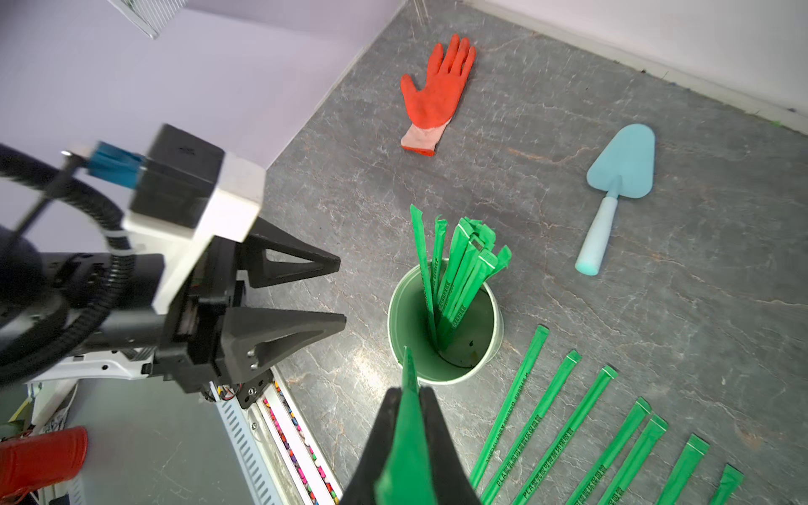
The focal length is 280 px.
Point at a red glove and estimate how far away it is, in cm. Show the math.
Position in the image: (430, 104)
Opposite edges: (407, 149), (443, 54)
Size in the image = √((443 − 407)² + (149 − 54)²) = 102 px
Actual size ≈ 19.1 cm
Distance = focal length × actual size ÷ size in the image = 280 × 19.1 ÷ 102 = 52.4 cm
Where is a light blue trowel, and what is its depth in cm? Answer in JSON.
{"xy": [621, 171], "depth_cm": 37.7}
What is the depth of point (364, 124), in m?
0.57
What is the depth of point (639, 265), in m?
0.35
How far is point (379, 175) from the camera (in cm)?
51.9
